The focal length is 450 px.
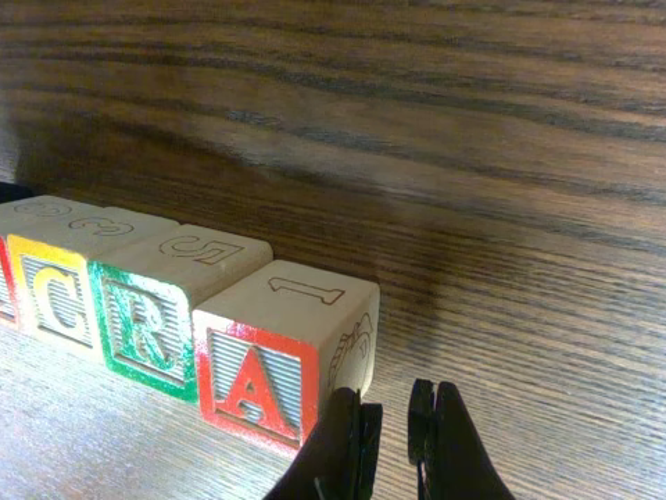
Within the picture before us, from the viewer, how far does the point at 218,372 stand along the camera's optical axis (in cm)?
9.7

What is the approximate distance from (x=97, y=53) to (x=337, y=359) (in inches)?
4.14

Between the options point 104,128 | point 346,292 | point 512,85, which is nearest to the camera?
point 512,85

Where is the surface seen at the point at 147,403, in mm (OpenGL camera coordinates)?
(-67, -56, -169)

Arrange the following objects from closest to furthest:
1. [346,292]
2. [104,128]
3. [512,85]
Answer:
[512,85] → [346,292] → [104,128]

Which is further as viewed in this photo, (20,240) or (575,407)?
(20,240)

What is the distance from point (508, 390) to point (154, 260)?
3.40 inches

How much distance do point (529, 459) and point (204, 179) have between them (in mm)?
108

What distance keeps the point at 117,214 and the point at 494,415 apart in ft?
0.38

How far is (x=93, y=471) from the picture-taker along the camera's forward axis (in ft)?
0.68

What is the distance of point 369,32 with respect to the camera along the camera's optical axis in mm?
90

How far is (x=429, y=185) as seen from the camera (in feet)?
0.31

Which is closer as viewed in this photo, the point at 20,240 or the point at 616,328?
the point at 616,328

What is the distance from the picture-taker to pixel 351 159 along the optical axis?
0.331ft

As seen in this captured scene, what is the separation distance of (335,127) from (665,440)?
0.316 feet

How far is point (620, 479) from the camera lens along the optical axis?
0.10 meters

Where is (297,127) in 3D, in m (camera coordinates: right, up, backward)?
(-0.008, 0.028, -0.105)

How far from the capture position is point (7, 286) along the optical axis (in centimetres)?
12.4

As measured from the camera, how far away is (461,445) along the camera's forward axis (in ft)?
0.21

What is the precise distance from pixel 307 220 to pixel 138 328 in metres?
0.05

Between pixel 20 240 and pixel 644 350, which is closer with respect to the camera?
pixel 644 350

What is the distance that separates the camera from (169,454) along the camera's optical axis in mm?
174

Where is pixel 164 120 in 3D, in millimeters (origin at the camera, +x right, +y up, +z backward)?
(-44, 34, -122)
